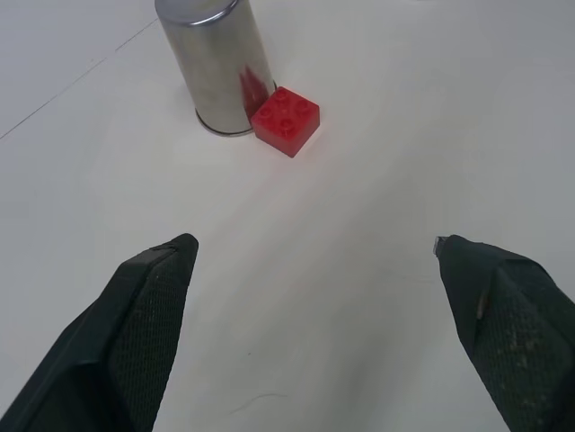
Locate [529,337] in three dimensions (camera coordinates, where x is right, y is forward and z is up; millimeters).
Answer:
(43, 63, -22)

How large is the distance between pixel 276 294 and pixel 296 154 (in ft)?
0.30

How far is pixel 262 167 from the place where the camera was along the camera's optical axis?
23.0 centimetres

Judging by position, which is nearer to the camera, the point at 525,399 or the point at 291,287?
the point at 525,399

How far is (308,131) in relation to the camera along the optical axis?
0.23m

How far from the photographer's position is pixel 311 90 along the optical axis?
0.25 meters

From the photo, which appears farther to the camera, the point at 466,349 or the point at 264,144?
the point at 264,144

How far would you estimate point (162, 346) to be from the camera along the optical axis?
76 millimetres

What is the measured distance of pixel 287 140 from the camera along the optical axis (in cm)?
21.6

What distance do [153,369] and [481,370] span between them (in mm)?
70

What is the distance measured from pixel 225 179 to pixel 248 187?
1.7 cm

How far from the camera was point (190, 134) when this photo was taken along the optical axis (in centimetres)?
24.8

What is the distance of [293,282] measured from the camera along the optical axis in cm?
19.7

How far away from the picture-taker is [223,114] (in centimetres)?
22.9

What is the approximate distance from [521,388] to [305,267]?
0.14 meters

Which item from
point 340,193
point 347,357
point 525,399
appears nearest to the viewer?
point 525,399

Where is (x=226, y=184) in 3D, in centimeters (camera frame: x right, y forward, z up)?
(-3.9, 22.9, 2.2)

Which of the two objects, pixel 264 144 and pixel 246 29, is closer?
pixel 246 29

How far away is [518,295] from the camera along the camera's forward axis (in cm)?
6.5

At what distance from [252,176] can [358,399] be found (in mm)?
140

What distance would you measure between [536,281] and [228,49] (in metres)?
0.18

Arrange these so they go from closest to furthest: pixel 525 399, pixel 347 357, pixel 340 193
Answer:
1. pixel 525 399
2. pixel 347 357
3. pixel 340 193

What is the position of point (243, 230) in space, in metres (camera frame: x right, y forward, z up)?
(-0.026, 0.215, -0.008)
